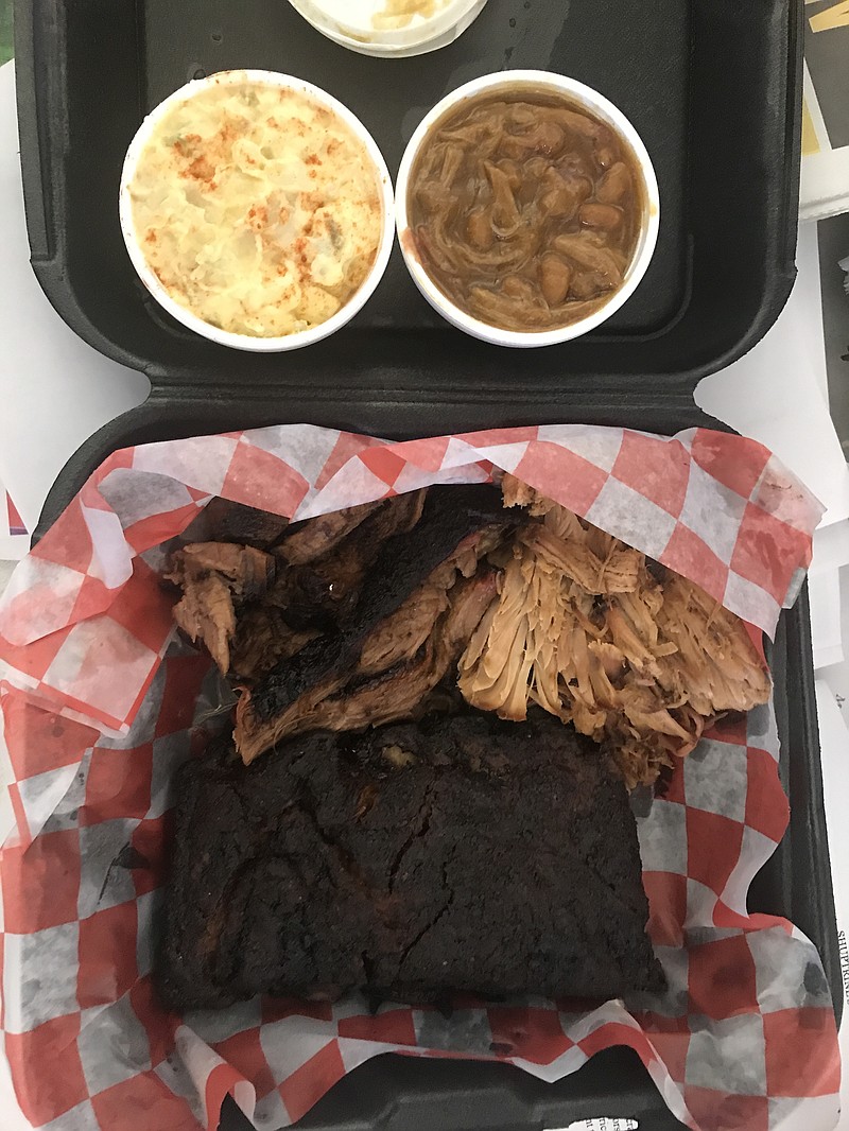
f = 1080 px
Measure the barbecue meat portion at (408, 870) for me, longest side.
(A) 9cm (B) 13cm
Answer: B
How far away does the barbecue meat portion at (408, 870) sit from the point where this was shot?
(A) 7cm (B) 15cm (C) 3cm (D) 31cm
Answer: D
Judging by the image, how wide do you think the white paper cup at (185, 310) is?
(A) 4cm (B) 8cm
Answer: B
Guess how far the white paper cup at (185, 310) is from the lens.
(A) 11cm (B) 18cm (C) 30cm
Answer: C
